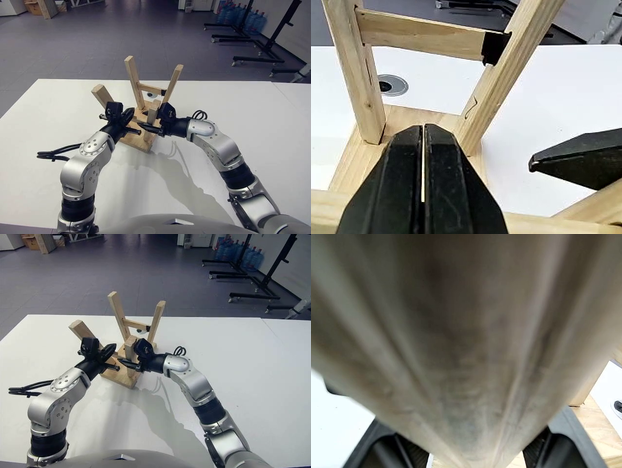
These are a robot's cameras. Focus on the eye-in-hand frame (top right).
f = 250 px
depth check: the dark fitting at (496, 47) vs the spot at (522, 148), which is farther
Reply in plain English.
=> From the camera's viewpoint, the farther of the dark fitting at (496, 47) and the spot at (522, 148) is the spot at (522, 148).
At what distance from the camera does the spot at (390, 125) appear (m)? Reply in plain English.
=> The spot at (390, 125) appears at a camera distance of 0.279 m.
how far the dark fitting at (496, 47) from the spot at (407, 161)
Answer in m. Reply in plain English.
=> The actual distance between the dark fitting at (496, 47) and the spot at (407, 161) is close to 0.158 m.
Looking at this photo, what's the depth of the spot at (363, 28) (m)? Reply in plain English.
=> From the lens, the spot at (363, 28) is about 0.185 m away.
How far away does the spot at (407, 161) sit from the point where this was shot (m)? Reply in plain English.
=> The spot at (407, 161) appears at a camera distance of 0.075 m.
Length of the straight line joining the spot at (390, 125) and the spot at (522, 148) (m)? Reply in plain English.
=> A straight line from the spot at (390, 125) to the spot at (522, 148) would be 0.166 m long.
